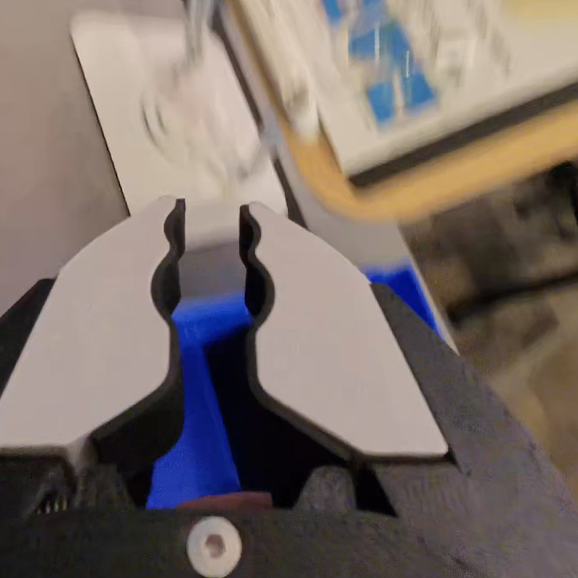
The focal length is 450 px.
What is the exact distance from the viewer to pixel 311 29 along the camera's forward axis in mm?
248

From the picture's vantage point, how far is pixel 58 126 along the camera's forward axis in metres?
0.325

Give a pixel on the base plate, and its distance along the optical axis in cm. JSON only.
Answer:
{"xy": [158, 113], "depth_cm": 37.8}

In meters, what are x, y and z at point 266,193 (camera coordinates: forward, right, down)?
(0.440, -0.027, -0.098)

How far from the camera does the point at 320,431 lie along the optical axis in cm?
7.1

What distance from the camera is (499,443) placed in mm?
75

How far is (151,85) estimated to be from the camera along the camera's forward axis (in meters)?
0.389

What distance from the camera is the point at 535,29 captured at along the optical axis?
0.789 feet

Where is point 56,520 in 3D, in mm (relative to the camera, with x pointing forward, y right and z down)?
(52, -28, 26)

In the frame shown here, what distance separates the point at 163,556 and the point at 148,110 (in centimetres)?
39.1

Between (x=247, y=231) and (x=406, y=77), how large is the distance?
17.6cm

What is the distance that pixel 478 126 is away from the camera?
24.3 centimetres

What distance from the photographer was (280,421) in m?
0.074
